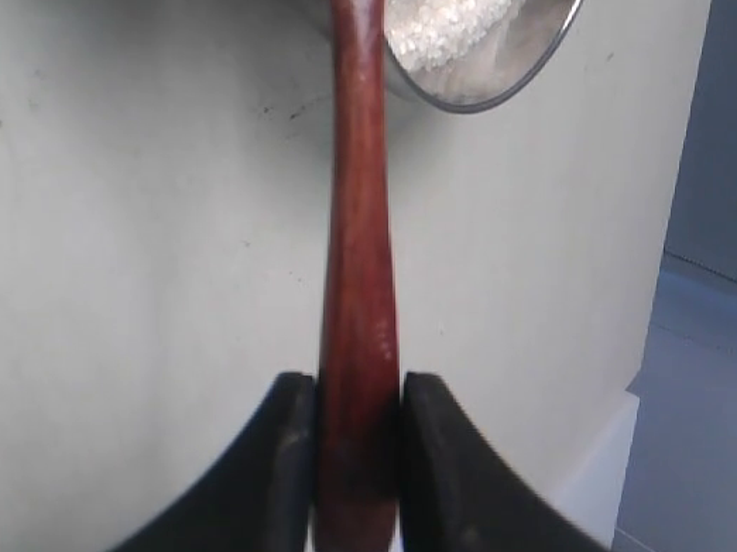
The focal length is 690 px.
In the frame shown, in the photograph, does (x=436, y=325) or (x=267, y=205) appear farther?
(x=436, y=325)

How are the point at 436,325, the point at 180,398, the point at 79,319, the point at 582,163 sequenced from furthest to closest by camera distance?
the point at 582,163 > the point at 436,325 > the point at 180,398 > the point at 79,319

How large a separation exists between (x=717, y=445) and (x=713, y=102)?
562mm

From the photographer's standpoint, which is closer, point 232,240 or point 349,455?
point 349,455

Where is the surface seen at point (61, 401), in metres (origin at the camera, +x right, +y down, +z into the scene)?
(-0.099, 0.040, 0.229)

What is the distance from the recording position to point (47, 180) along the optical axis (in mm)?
196

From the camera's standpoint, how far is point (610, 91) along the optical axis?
0.47 metres

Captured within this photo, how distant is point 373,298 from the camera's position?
0.356 feet

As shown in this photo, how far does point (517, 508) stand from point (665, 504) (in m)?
1.40

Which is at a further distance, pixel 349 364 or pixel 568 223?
pixel 568 223

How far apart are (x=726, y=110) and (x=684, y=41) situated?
40.4 cm

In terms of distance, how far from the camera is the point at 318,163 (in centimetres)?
27.8

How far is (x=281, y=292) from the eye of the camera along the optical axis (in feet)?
0.95

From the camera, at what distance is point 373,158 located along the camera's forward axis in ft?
0.36

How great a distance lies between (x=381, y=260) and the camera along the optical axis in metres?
0.11

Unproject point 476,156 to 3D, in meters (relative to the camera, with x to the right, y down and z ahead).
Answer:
(0.058, -0.064, 0.369)

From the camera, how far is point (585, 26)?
40.8cm

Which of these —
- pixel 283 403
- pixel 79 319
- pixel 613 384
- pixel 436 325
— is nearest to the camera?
pixel 283 403

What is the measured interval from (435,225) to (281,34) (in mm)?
151

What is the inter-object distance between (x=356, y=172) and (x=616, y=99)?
16.73 inches

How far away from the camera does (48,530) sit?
245 millimetres

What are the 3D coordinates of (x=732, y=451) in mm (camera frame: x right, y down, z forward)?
(572, 274, 1127)

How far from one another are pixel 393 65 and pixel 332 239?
0.09 m
